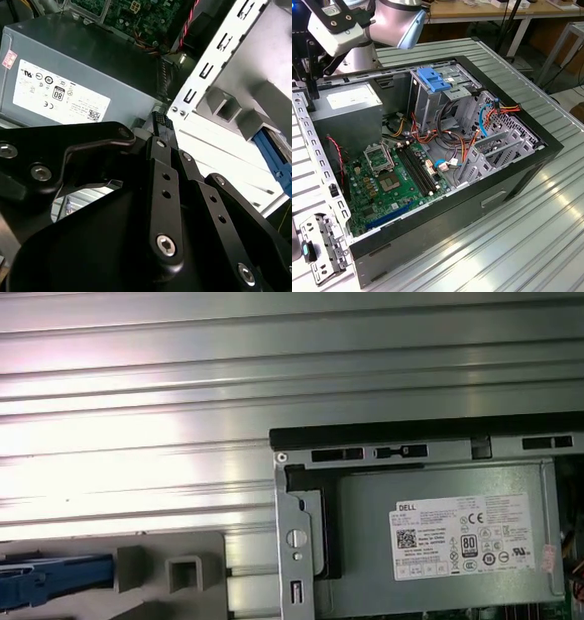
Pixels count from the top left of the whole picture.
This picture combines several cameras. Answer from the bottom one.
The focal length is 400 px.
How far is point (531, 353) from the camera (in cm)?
38.6
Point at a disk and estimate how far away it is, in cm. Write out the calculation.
Location: (57, 574)
Opposite edges: (53, 557), (57, 597)
Size in the image = √((57 − 53)² + (597 − 557)²) = 40 px
True size ≈ 2.6 cm
Depth = focal length × true size / size in the image = 400 × 2.6 / 40 = 26.0 cm
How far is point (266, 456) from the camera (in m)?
0.377
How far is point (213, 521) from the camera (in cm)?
37.4
